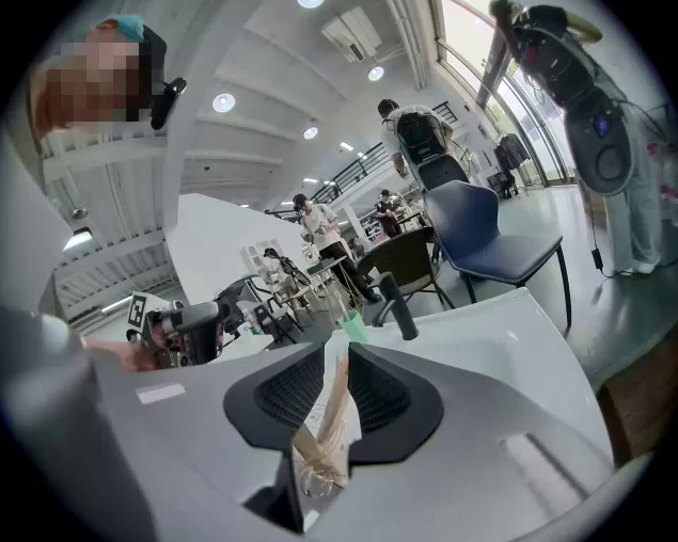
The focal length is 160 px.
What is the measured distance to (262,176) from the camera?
562.7 centimetres

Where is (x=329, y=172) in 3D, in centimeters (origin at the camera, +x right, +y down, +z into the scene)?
(-38.5, -392.4, 582.8)

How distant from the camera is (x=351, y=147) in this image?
5.027 m

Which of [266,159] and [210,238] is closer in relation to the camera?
[210,238]

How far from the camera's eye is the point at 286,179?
5.963 meters

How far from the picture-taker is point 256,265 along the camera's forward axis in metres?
3.482

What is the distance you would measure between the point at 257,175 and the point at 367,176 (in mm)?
4269

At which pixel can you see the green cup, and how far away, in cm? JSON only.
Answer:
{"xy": [355, 327], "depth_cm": 44.7}

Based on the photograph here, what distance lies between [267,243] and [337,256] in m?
2.785

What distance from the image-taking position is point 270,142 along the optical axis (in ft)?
14.943

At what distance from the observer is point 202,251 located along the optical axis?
95.95 inches

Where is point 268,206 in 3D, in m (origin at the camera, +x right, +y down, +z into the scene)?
(-3.165, -2.884, 6.642)

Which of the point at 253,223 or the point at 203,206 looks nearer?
the point at 203,206

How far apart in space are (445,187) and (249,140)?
6243 mm

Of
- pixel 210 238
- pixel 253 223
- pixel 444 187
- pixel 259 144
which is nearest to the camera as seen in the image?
pixel 444 187

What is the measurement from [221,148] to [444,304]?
6.840m

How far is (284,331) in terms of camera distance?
6.300ft

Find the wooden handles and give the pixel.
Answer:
(330, 419)

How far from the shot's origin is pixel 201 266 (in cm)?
233.5
